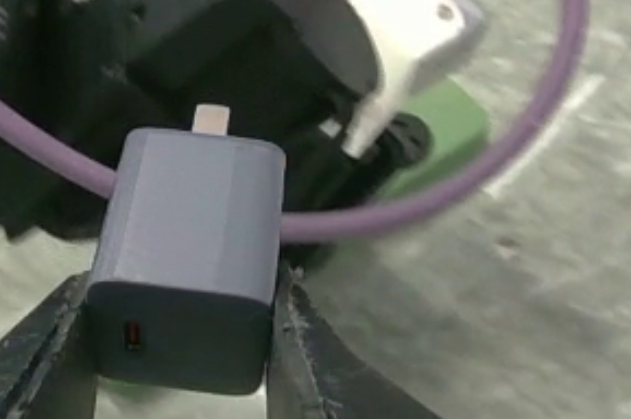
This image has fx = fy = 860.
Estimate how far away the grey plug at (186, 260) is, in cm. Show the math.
Actual size ≈ 2.7 cm
Opposite edges: (96, 249), (276, 271)
Size in pixels = √((276 - 96)² + (271 - 249)²) = 181 px
Depth = focal length · actual size / size in pixels = 860 · 2.7 / 181 = 12.8 cm
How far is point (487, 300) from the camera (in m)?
0.43
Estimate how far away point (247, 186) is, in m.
0.14
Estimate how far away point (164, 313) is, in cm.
12.3
